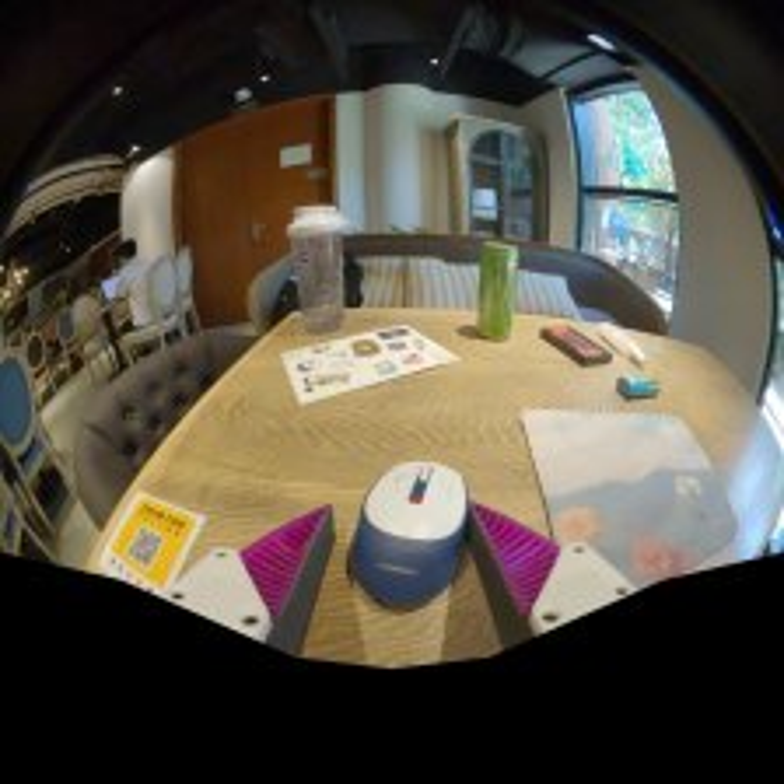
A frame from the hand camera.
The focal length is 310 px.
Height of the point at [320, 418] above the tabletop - 0mm
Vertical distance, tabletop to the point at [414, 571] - 32mm
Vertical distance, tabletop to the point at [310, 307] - 49mm
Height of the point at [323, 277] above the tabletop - 99mm
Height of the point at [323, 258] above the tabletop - 130mm
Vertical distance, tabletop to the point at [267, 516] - 0mm
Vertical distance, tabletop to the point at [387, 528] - 43mm
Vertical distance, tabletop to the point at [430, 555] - 38mm
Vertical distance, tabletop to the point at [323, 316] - 31mm
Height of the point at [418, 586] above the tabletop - 23mm
